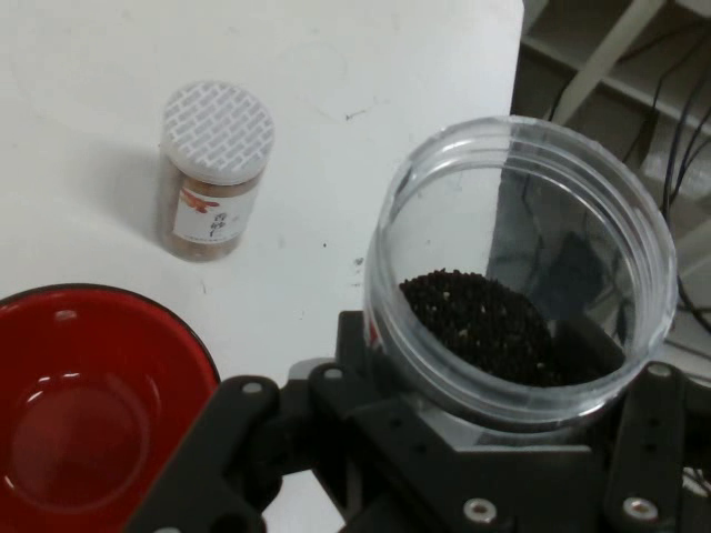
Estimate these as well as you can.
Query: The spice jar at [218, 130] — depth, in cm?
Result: 39.3 cm
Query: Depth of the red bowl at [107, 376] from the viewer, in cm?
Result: 41.2 cm
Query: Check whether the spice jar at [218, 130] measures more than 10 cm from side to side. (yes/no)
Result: No
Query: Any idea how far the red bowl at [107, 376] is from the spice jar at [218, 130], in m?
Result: 0.164 m
